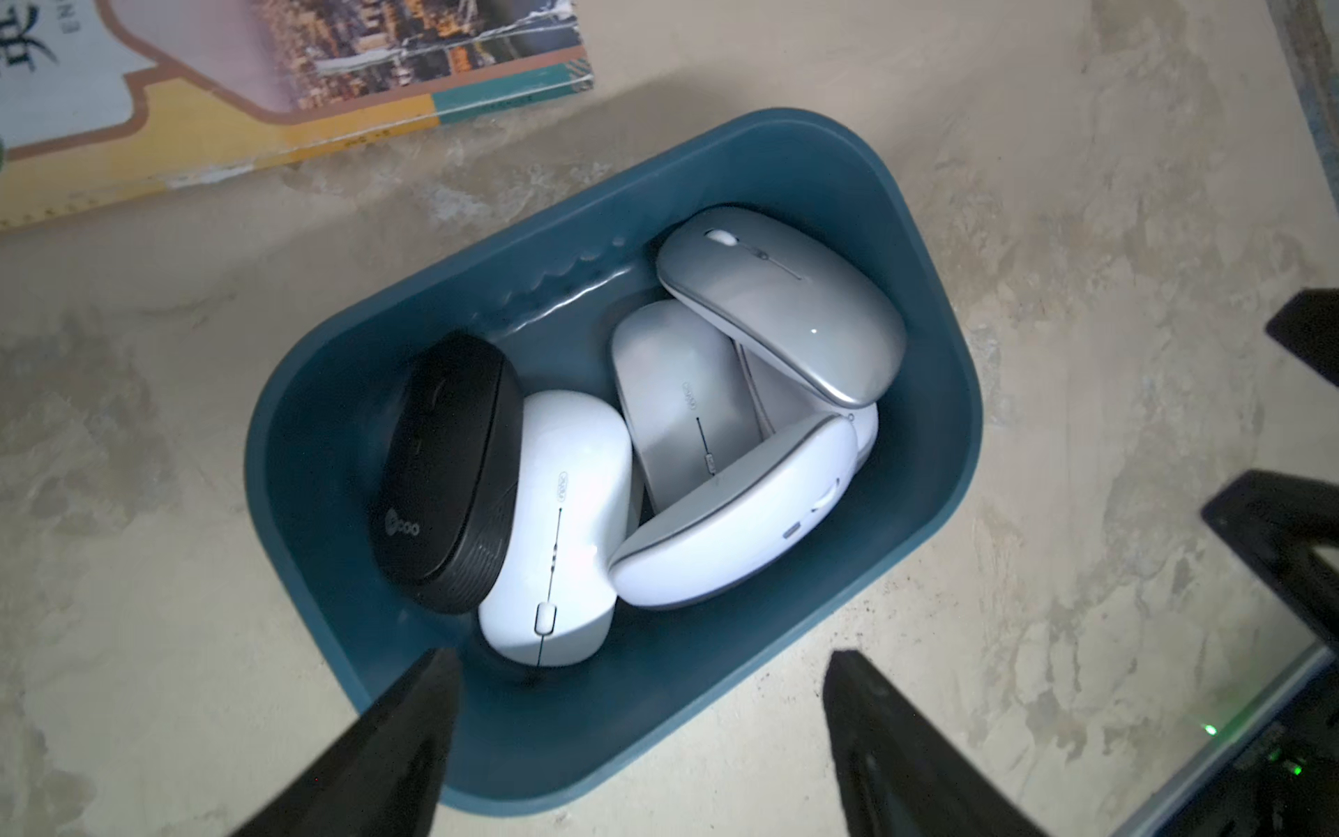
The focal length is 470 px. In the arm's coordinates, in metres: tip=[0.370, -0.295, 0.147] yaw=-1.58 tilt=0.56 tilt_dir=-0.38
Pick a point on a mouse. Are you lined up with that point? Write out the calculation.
Mouse: at (764, 283)
Going straight down, the gripper lands at: (595, 556)
Error right in the picture ≈ 0.064 m
Error up in the picture ≈ 0.100 m
Picture right, in the arm's axes = (cos(yaw), sin(yaw)) = (cos(-1.58), sin(-1.58)) = (-0.009, -1.000)
Picture up, in the arm's axes = (-sin(yaw), cos(yaw)) = (1.000, -0.009)
Move = error right · picture right + error up · picture up = 0.064 · (-0.009, -1.000) + 0.100 · (1.000, -0.009) = (0.099, -0.065) m
Target = tip + move = (0.370, -0.295) + (0.099, -0.065) = (0.469, -0.360) m
Distance to move = √(0.099² + (-0.065)²) = 0.118 m
Lined up (within 0.02 m)? 0.118 ≥ 0.02, so no
